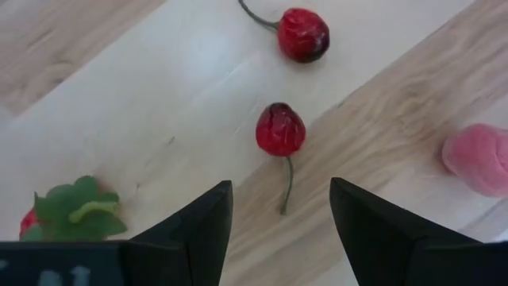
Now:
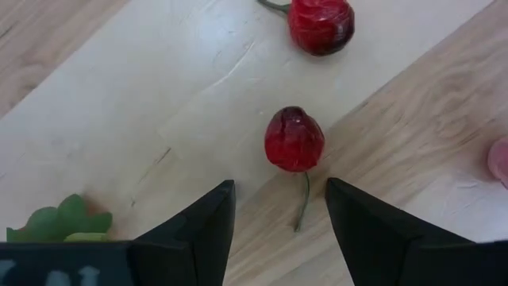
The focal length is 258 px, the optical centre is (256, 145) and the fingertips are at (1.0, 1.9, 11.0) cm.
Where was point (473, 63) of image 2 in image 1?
[427, 75]
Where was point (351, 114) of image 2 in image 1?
[329, 112]
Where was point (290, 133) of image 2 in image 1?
[277, 122]
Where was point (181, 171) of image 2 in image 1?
[182, 158]
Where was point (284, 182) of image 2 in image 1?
[271, 169]
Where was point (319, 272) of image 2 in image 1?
[302, 253]
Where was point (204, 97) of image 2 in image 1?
[205, 95]
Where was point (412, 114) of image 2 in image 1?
[379, 114]
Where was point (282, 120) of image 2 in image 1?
[271, 112]
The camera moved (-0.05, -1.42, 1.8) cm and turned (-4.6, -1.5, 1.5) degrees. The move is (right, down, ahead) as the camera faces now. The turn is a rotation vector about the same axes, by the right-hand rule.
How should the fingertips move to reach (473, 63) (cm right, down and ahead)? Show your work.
Same point in image 1: (427, 75)
Lens distortion: small
With the camera's turn undone = (427, 75) rotated by (4.6, 1.5, -1.5) degrees = (439, 46)
Disparity in x = 439 - 473 = -34 px
Pixels from centre = 439 - 256 = 183 px
Depth = (focal length * move right - pixels from centre * move ahead) / disparity = (258 * (-0.05) - 183 * 1.8) / (-34) = (-12.9 - 329.4) / (-34) = -342.3 / (-34) = 10.1 cm
Right of the camera = (x - centre x) * depth / focal length = (473 - 256) * 10.1 / 258 = 8.5 cm
Down from the camera = (y - centre y) * depth / focal length = (63 - 145) * 10.1 / 258 = -3.2 cm
From the fingertips = (right, down, depth) - fingertips = (8.5, -3.2, 10.1) - (1.0, 1.9, 11.0) = (7.5, -5.1, -0.9) cm
Between the fingers? no
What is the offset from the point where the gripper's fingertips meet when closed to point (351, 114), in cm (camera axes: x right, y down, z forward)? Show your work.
Same point in image 1: (329, 112)
Lens distortion: small
With the camera's turn undone = (329, 112) rotated by (4.6, 1.5, -1.5) degrees = (336, 88)
Disparity in y = 88 - 114 = -26 px
Pixels from centre = 88 - 145 = -57 px
Depth = (focal length * move down - pixels from centre * move ahead) / disparity = (258 * (-1.42) - (-57) * 1.8) / (-26) = (-366.36 - (-102.6)) / (-26) = -263.76 / (-26) = 10.1 cm
Right of the camera = (x - centre x) * depth / focal length = (351 - 256) * 10.1 / 258 = 3.7 cm
Down from the camera = (y - centre y) * depth / focal length = (114 - 145) * 10.1 / 258 = -1.2 cm
From the fingertips = (right, down, depth) - fingertips = (3.7, -1.2, 10.1) - (1.0, 1.9, 11.0) = (2.7, -3.1, -0.9) cm
Between the fingers? no
